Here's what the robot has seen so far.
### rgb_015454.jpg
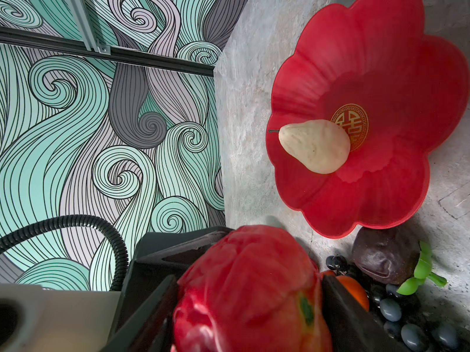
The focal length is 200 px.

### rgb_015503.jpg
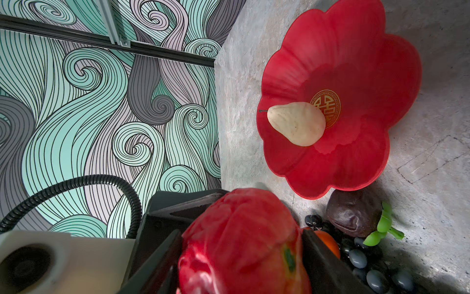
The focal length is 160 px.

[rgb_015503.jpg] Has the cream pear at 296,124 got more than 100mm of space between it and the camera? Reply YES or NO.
YES
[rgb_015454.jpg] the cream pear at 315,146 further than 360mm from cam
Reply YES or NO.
NO
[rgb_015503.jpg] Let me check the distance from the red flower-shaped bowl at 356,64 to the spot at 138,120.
The distance is about 735mm.
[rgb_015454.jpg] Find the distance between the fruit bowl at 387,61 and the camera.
Around 202mm.
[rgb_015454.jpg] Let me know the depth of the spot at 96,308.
Close to 129mm.
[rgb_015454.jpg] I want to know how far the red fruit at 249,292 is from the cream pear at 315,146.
206mm or so.
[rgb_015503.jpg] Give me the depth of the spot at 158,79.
723mm, roughly.
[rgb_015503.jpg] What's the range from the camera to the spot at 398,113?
150mm from the camera.
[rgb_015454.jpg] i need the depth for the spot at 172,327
Roughly 83mm.
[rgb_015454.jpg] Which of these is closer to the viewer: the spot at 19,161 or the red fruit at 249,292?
Pretty sure it's the red fruit at 249,292.
